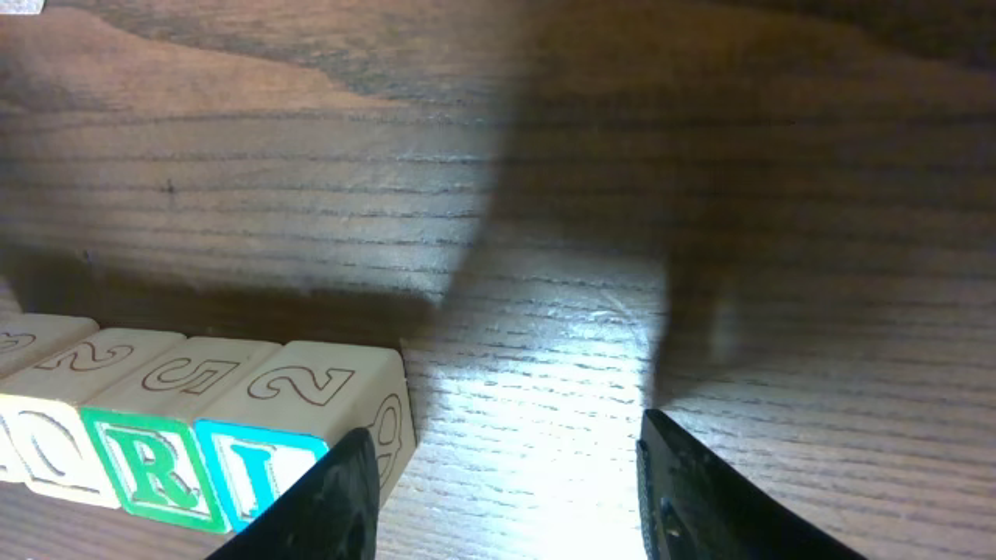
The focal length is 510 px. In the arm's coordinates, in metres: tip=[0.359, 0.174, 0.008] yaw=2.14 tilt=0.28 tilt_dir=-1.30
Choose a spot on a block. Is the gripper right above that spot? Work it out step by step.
Block: at (47, 391)
Going straight down, the gripper lands at: (514, 409)
Gap right in the picture ≈ -0.097 m
Gap up in the picture ≈ 0.005 m
Picture right, in the arm's axes = (cos(yaw), sin(yaw)) = (cos(2.14), sin(2.14)) = (-0.539, 0.842)
Picture up, in the arm's axes = (-sin(yaw), cos(yaw)) = (-0.842, -0.539)
Move = gap right * picture right + gap up * picture up = -0.097 * (-0.539, 0.842) + 0.005 * (-0.842, -0.539) = (0.048, -0.084) m
New position = tip + move = (0.359, 0.174) + (0.048, -0.084) = (0.407, 0.090) m
Length of the move = sqrt(0.048^2 + (-0.084)^2) = 0.097 m
Lined up (within 0.02 m)? 0.097 >= 0.02, so no
